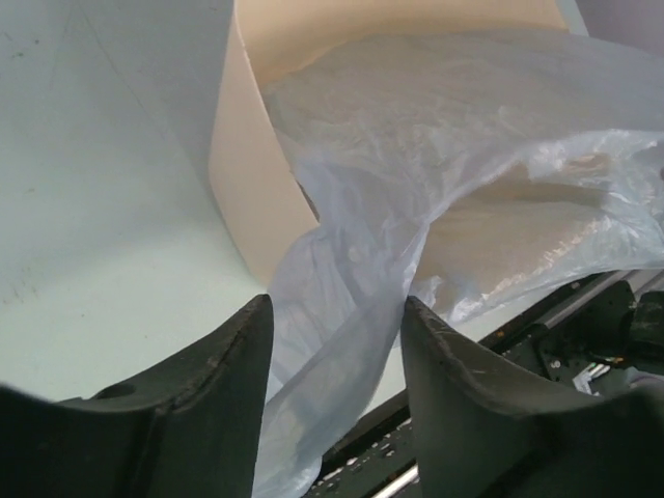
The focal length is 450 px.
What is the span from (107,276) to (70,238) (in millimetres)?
46

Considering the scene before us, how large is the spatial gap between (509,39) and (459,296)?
0.183m

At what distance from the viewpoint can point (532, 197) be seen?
28.3 centimetres

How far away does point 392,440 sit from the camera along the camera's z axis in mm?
485

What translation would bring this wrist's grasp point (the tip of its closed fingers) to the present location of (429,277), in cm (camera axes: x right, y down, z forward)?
(4.8, -0.4, 7.5)

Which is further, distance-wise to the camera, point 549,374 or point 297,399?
point 549,374

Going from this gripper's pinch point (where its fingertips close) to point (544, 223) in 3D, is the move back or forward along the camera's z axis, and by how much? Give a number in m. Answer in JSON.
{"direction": "forward", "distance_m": 0.112}

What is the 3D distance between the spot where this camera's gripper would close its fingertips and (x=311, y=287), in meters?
0.013

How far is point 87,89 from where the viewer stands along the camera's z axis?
41.6 centimetres

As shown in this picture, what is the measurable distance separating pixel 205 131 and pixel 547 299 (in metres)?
0.477

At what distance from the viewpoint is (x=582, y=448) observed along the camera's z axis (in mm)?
44

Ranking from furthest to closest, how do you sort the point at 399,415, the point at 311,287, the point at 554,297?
the point at 554,297, the point at 399,415, the point at 311,287

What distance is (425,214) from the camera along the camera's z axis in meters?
0.147

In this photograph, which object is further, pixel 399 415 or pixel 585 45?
pixel 399 415

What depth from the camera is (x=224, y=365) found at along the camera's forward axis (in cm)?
8.9

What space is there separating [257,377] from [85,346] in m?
0.337

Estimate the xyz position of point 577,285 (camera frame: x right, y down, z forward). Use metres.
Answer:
(0.344, 0.052, 0.615)

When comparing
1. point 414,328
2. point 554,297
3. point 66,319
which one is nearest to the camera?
point 414,328

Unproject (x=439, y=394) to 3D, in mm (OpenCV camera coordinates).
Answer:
(23, 30, 92)

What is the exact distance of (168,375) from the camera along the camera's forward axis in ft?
0.269

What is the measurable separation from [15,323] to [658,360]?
648 millimetres

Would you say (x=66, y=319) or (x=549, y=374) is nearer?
(x=66, y=319)

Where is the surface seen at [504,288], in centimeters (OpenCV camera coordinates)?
(8.8, 2.0, 22.5)

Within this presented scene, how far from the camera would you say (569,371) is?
0.578 m

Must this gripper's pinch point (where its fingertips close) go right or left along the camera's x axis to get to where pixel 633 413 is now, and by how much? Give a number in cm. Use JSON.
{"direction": "right", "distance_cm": 2.4}

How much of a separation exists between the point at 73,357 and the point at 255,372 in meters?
0.342

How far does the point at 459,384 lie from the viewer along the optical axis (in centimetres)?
7.7
